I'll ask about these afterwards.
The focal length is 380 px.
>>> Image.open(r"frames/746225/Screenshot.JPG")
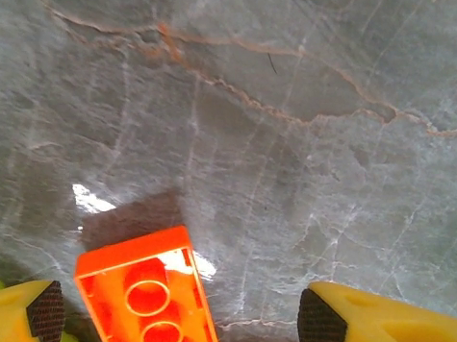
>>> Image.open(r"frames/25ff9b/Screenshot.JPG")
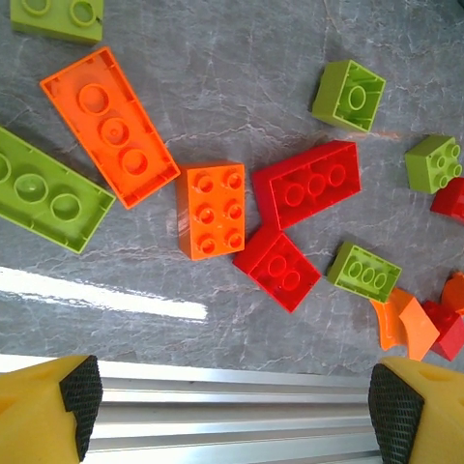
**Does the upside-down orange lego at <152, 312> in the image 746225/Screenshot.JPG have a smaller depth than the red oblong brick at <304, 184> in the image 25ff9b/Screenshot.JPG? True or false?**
true

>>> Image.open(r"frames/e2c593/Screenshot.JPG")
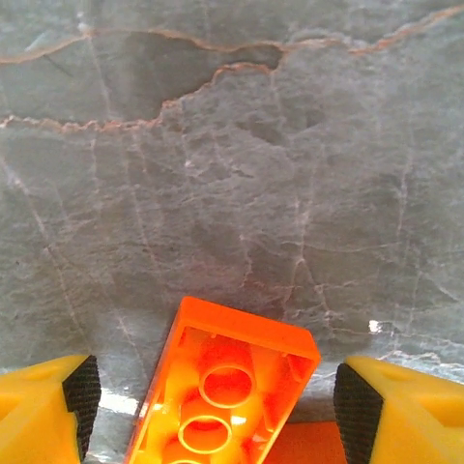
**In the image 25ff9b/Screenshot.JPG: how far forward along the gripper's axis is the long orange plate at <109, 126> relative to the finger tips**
around 10.3 centimeters

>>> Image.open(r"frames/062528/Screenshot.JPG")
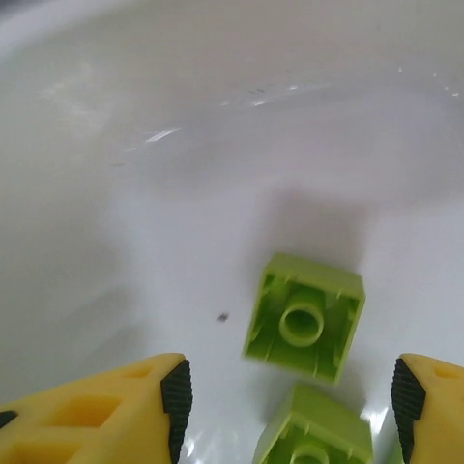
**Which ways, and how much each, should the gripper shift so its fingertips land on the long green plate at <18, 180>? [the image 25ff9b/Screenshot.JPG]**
8.9 centimeters left, then 2.4 centimeters up, then 7.8 centimeters forward

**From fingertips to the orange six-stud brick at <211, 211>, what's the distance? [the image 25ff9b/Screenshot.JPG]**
around 10.7 centimeters

